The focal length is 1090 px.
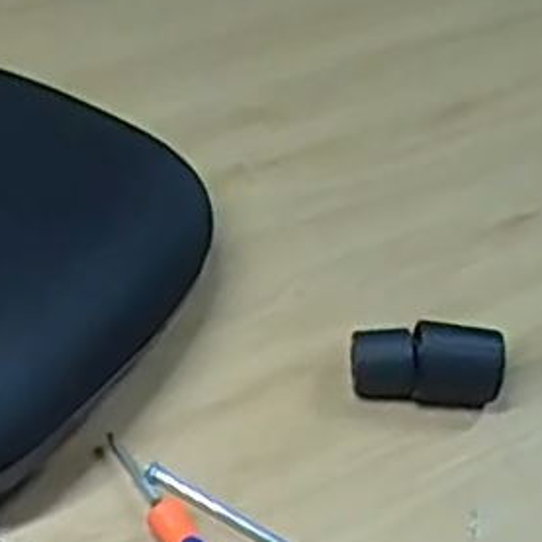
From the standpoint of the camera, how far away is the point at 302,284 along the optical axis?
93.5 cm

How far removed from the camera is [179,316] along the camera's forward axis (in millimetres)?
897

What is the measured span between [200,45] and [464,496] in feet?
2.673

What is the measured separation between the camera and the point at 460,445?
0.821 m

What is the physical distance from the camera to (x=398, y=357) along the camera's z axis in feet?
2.730

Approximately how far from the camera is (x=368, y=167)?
105.4 cm

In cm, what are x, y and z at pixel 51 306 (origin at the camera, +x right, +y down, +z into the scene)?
(-17.9, 2.9, 88.1)

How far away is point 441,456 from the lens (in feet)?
2.667

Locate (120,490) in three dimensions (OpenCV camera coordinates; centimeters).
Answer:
(-10.8, 15.8, 77.1)

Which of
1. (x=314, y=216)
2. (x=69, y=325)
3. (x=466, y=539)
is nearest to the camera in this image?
(x=466, y=539)

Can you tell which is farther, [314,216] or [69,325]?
[314,216]

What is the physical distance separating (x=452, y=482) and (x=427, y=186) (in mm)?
323

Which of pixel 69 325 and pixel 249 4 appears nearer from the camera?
pixel 69 325

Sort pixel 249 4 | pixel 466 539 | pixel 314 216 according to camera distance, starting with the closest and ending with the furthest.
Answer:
1. pixel 466 539
2. pixel 314 216
3. pixel 249 4

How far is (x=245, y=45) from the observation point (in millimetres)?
1415

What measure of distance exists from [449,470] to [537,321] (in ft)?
0.590

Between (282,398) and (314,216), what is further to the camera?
(314,216)

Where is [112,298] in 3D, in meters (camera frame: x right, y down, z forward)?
(-0.130, 0.022, 0.887)

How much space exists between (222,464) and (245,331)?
0.146m

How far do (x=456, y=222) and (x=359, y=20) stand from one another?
17.82 inches

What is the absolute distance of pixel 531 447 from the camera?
82.7cm

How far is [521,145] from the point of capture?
3.714ft

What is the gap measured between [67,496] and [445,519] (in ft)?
0.893
